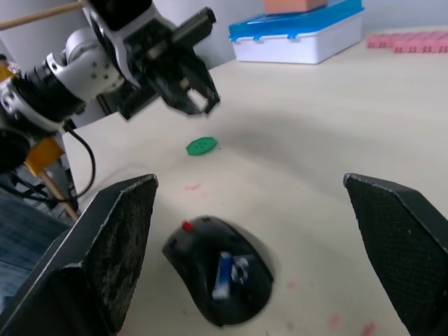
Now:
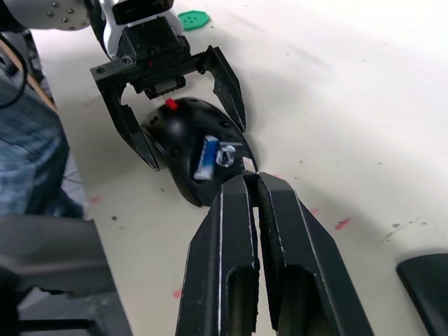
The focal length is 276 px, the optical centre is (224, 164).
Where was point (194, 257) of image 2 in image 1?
on the gripper
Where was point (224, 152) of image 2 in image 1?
[238, 267]
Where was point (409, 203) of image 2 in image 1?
hidden
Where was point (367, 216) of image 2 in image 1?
[390, 319]
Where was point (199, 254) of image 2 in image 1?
on the gripper
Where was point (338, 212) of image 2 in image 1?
[359, 317]
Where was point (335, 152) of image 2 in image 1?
[345, 252]
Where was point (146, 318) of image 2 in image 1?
out of view
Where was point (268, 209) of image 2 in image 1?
on the gripper
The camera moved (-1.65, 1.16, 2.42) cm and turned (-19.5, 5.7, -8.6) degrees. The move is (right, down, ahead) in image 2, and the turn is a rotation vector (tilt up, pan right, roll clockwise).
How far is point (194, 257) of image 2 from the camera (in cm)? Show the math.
In image 1: it moves with the camera, so can't triangulate
Depth ≈ 6.4 cm
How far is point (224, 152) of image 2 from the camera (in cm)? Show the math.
In image 1: (238, 267)
Lens distortion: small
Corrected for the turn = (238, 267) rotated by (19.5, -5.7, 8.6) degrees = (203, 168)
Parallax in x = 203 - 224 = -21 px
Pixels from centre = 203 - 224 = -21 px
Depth = (focal length · move right - pixels from centre · move ahead) / parallax = (276 · (-1.65) - (-21) · 2.42) / (-21) = (-455.4 - (-50.82)) / (-21) = -404.58 / (-21) = 19.3 cm
